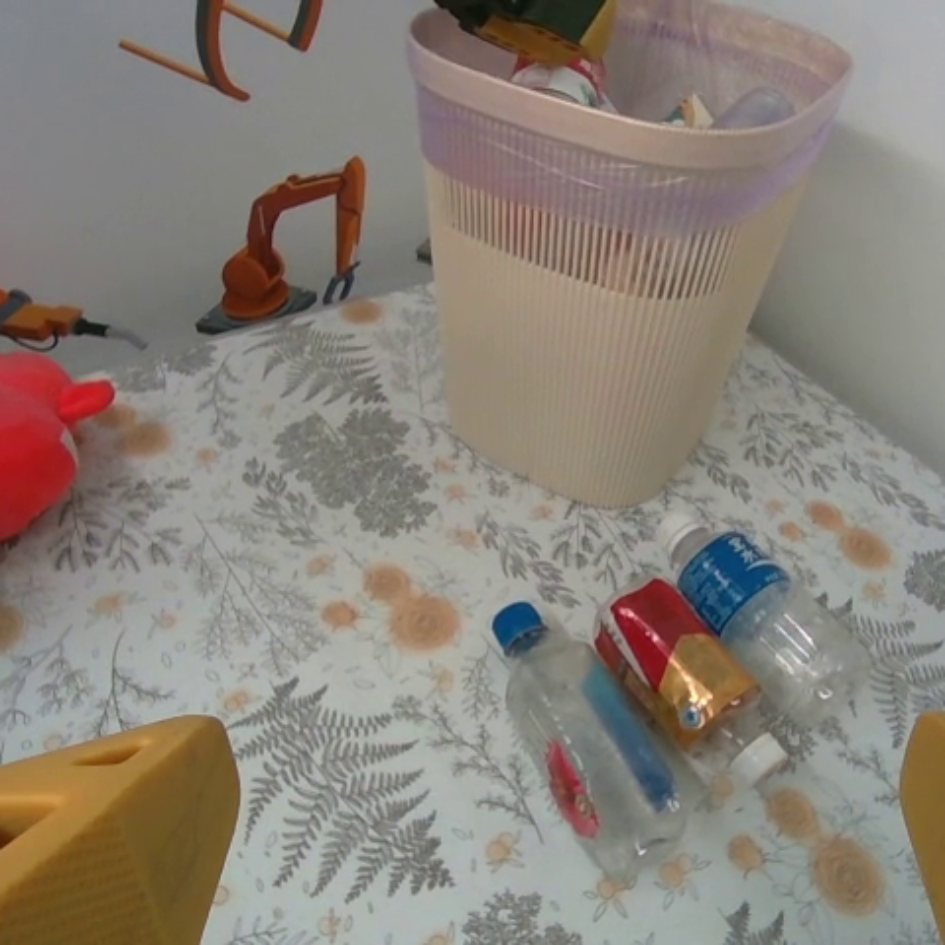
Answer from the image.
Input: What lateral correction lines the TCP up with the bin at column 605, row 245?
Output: 2.2 centimeters to the right
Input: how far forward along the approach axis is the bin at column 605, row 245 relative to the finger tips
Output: 38.2 centimeters
